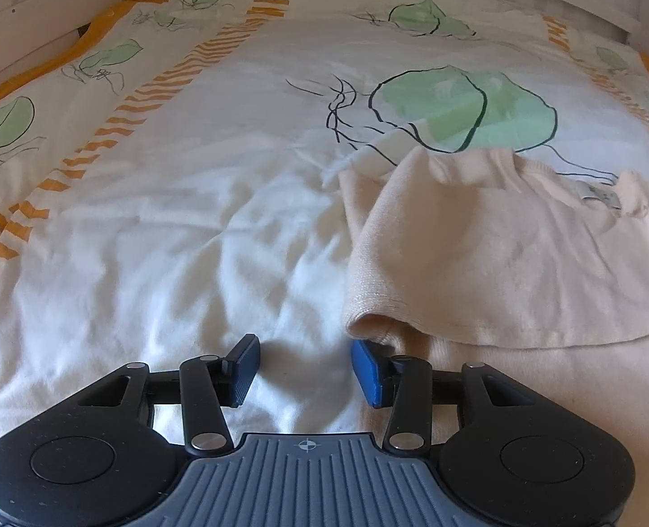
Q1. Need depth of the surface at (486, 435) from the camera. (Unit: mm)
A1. 60 millimetres

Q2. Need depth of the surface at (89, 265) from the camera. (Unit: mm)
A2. 194 millimetres

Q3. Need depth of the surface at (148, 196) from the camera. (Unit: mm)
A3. 241 millimetres

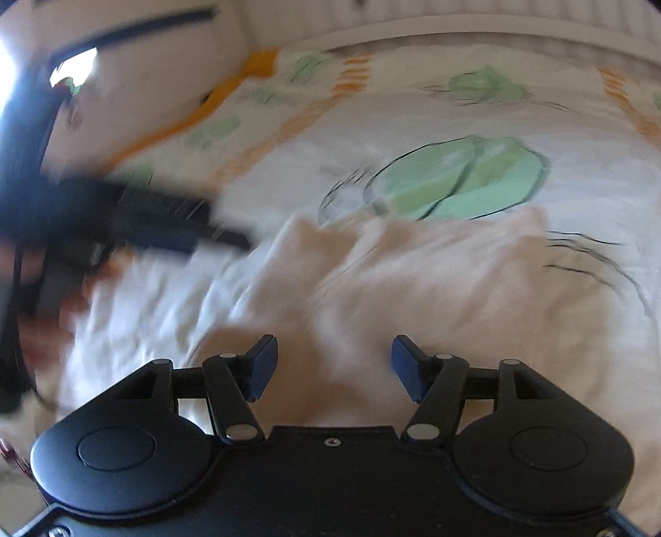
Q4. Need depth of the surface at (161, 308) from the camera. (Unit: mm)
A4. 299 millimetres

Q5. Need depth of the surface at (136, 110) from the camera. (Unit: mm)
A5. 765 millimetres

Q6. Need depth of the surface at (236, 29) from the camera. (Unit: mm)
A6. 1006 millimetres

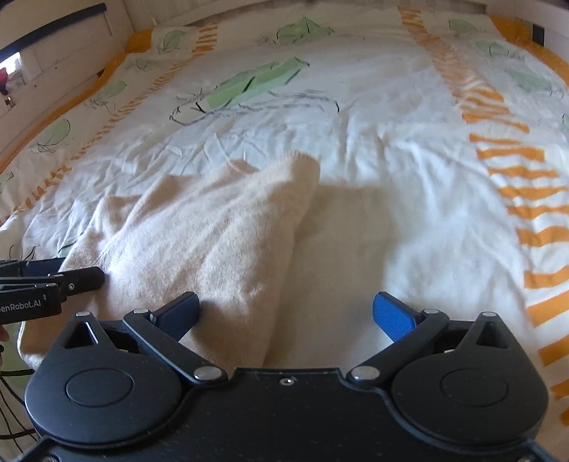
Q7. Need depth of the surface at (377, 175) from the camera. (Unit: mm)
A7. 223 millimetres

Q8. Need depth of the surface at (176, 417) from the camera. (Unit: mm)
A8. 41 millimetres

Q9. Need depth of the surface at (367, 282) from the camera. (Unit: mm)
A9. 156 millimetres

